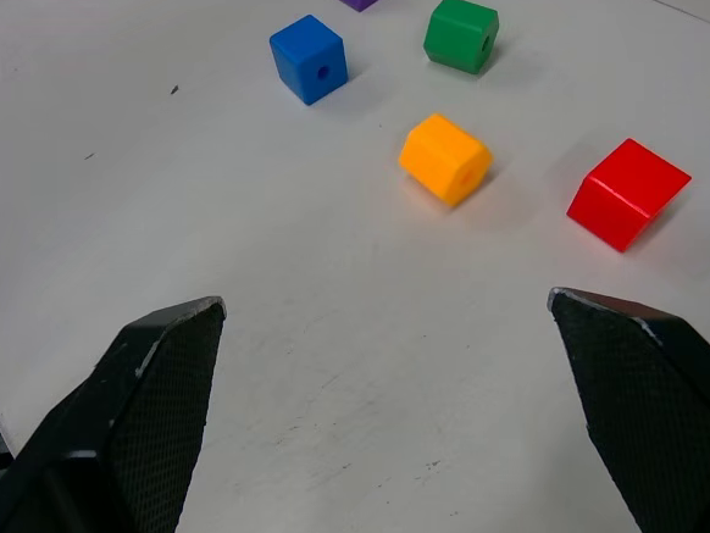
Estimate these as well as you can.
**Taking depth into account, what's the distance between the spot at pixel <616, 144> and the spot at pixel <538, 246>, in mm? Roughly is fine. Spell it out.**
Seventy-two millimetres.

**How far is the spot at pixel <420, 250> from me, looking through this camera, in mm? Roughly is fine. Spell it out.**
Two hundred sixteen millimetres.

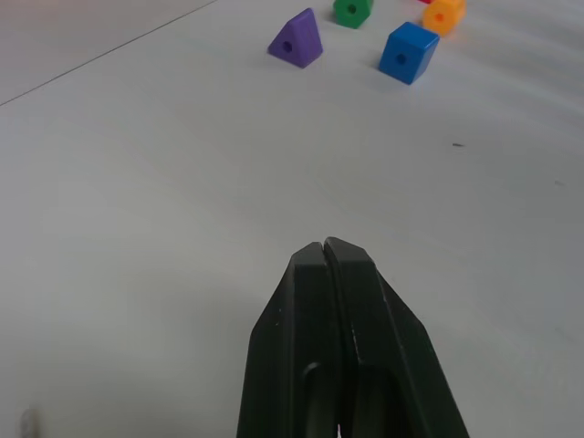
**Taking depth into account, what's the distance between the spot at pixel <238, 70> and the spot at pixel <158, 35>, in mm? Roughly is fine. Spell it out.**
Seventy-four millimetres.

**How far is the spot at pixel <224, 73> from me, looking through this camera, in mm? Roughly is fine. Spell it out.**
Two hundred forty-one millimetres.

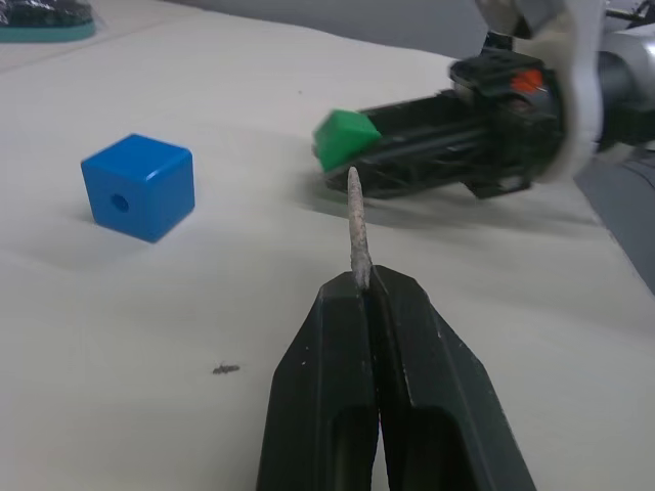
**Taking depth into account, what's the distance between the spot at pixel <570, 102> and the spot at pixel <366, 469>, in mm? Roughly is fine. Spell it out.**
One hundred sixty-five millimetres.

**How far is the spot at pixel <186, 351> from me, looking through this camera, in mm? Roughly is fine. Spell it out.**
One hundred twenty-one millimetres.

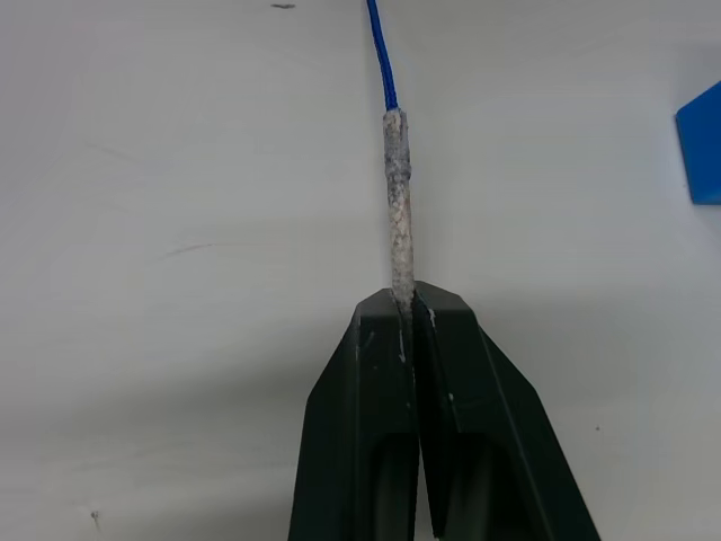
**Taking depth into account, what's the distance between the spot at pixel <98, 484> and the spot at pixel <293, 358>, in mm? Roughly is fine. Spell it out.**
Forty-six millimetres.

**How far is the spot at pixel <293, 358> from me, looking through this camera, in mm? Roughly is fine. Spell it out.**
Ninety-eight millimetres.

